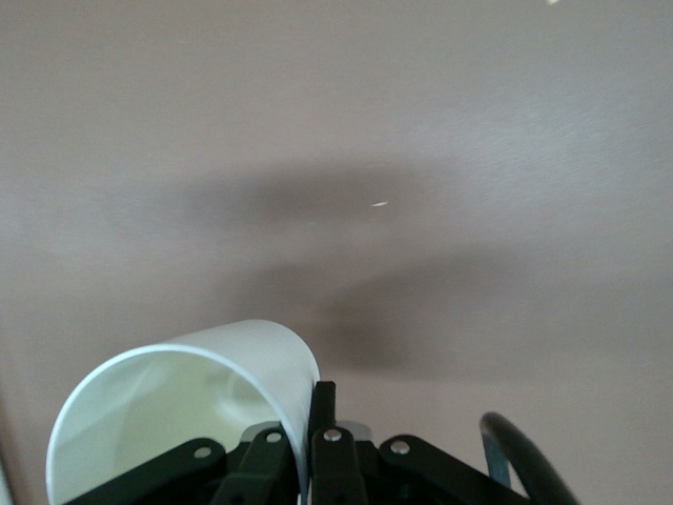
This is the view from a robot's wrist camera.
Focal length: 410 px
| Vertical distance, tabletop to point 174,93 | 0.0 cm |
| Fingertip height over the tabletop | 7.8 cm |
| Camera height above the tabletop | 22.6 cm |
